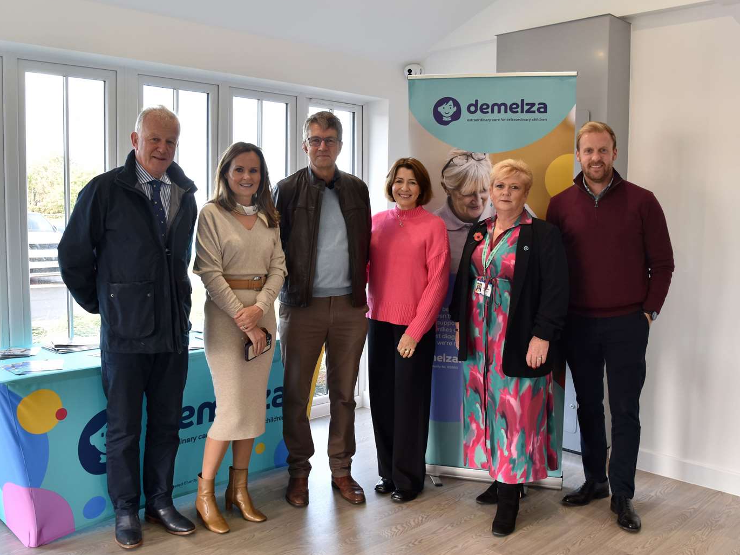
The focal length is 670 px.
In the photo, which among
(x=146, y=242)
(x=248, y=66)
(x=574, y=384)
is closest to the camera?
(x=146, y=242)

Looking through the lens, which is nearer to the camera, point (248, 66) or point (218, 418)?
point (218, 418)

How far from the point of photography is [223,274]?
2.65 meters

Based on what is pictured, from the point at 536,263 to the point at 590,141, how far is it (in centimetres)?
58

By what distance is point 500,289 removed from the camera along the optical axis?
2786mm

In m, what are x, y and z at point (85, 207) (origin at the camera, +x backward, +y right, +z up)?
(-2.43, -1.05, 0.26)

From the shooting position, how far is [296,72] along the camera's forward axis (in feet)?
12.7

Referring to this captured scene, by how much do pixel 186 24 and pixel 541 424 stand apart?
2585 millimetres

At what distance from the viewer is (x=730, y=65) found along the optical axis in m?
3.24

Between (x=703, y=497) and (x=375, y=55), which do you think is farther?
(x=375, y=55)

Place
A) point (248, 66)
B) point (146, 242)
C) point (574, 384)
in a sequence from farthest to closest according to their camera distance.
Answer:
1. point (248, 66)
2. point (574, 384)
3. point (146, 242)

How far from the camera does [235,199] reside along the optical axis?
2674 millimetres

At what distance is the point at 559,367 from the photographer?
3.12 meters

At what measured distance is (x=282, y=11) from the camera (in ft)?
11.6

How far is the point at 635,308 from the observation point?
9.30 ft

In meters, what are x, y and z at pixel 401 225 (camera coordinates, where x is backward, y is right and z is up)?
(-2.96, 0.14, 0.23)

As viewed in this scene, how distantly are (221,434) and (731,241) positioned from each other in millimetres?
2571

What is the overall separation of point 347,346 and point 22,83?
6.28ft

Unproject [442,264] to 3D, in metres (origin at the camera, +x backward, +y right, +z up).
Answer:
(-2.89, 0.31, 0.06)

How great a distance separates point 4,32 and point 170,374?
163cm

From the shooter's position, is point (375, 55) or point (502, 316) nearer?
point (502, 316)

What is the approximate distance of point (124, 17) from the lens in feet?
10.3

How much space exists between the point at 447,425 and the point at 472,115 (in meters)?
1.54
